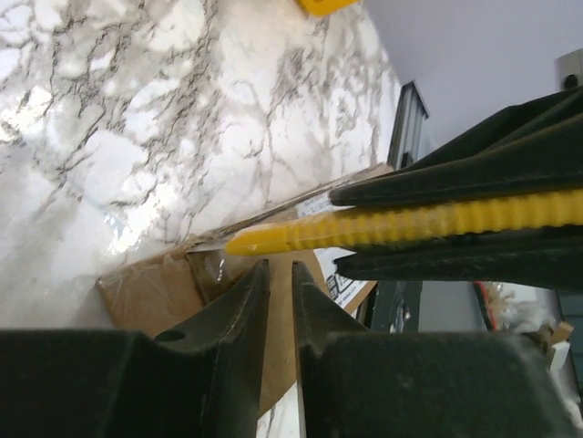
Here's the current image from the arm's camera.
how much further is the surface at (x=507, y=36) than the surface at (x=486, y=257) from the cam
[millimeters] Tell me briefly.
545mm, approximately.
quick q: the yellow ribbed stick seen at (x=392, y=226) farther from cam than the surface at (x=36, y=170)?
no
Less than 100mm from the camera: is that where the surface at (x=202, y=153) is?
no
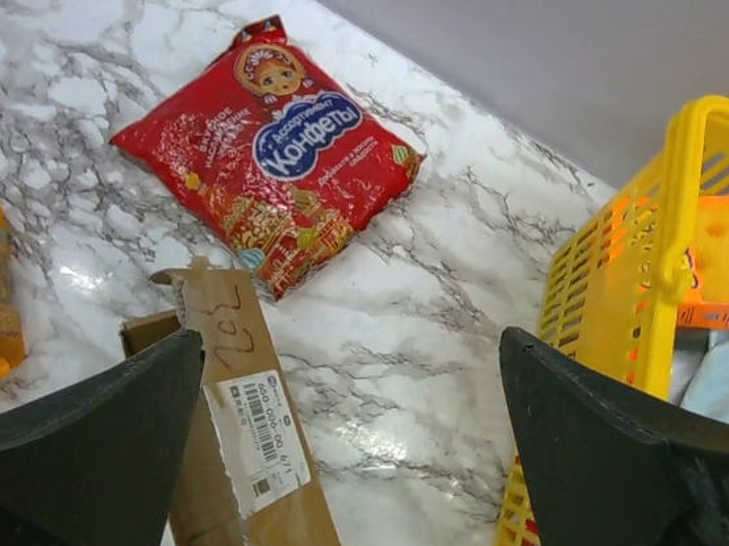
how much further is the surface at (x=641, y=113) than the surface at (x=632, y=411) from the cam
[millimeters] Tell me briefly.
423mm, approximately.
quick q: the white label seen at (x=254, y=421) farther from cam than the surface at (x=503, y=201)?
no
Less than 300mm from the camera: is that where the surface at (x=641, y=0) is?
no
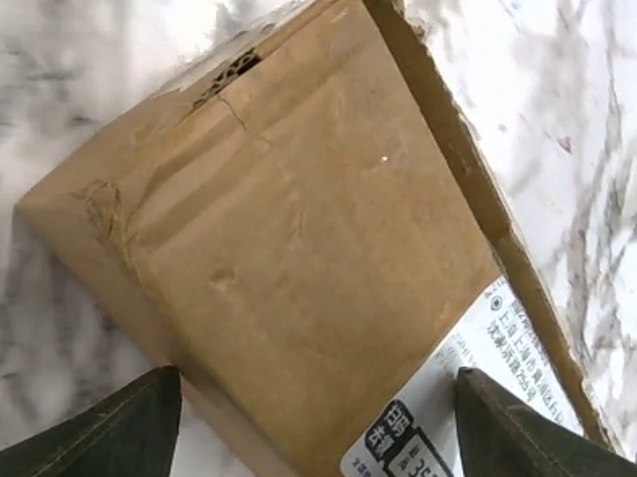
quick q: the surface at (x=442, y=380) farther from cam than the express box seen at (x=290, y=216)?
yes
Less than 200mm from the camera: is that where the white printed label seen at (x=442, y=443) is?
yes
